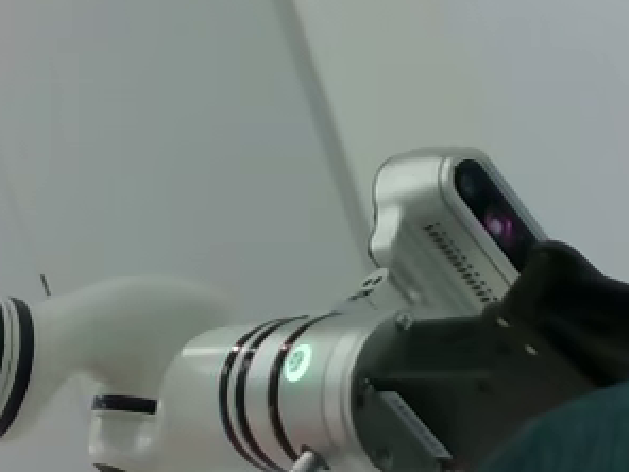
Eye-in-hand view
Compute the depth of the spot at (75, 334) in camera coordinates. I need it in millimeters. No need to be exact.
Approx. 498 mm.
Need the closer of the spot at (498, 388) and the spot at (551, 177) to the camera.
The spot at (498, 388).
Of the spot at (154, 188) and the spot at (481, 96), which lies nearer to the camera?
The spot at (481, 96).
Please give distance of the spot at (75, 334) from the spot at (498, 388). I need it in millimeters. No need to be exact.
Approx. 205 mm.
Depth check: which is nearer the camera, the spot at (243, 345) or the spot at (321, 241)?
The spot at (243, 345).
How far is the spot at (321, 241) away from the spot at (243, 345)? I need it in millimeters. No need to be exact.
Approx. 936 mm.
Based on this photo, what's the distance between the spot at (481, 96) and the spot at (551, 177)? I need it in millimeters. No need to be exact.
Approx. 104 mm.
